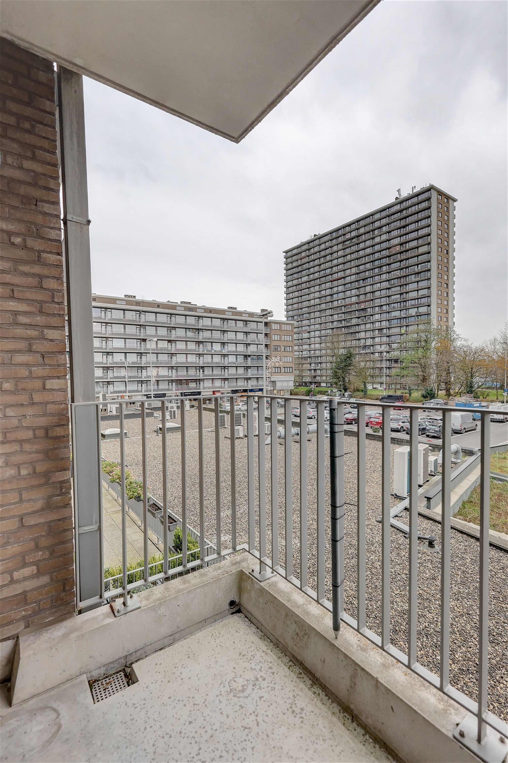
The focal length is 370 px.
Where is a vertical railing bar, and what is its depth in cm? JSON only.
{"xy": [484, 571], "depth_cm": 102.2}
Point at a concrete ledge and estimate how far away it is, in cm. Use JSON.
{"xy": [123, 633], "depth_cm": 142.3}
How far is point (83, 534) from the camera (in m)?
1.471
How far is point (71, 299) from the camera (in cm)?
149.6
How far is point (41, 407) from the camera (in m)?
1.426
